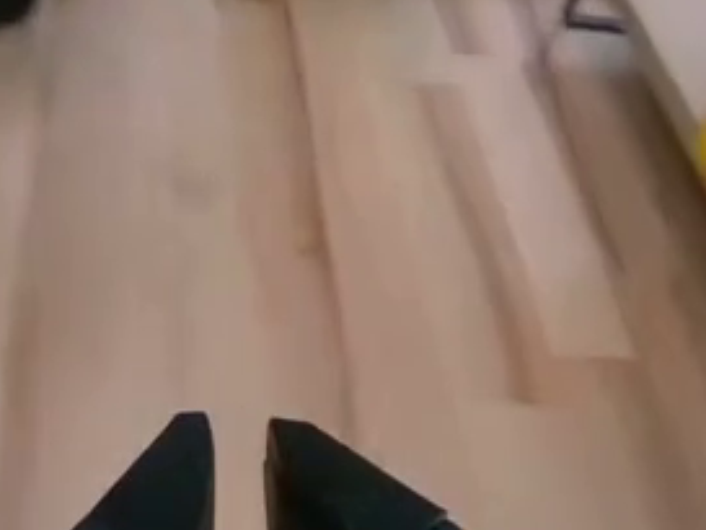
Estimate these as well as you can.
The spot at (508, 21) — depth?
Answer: 55 cm
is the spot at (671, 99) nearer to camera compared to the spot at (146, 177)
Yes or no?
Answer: No
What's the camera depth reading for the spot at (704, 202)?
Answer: 49 cm
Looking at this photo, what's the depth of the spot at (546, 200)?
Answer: 45 cm
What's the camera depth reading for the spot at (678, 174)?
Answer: 50 cm
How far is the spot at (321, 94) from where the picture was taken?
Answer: 46 cm
